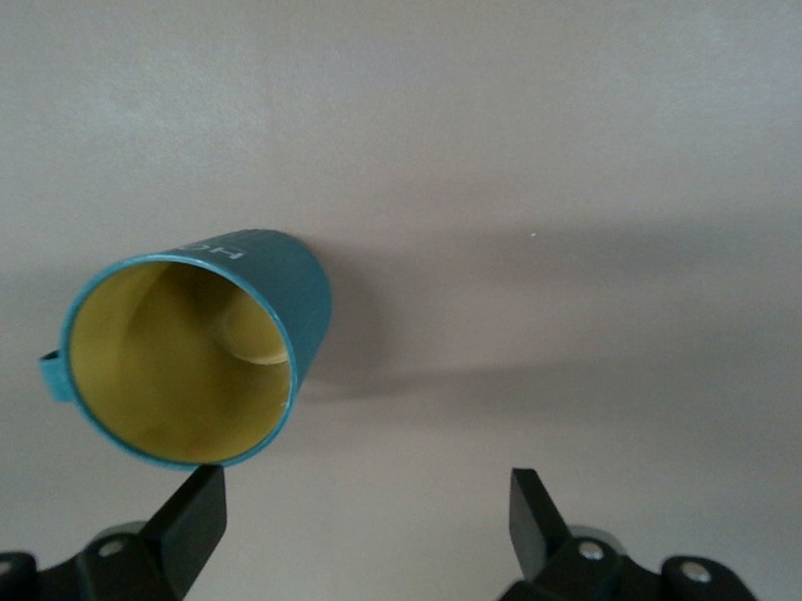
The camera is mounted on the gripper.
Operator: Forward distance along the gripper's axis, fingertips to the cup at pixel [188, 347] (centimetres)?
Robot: 8.5
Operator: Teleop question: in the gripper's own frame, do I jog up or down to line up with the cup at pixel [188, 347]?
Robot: up
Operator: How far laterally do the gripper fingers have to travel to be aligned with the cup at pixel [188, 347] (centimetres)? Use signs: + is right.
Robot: -9.7
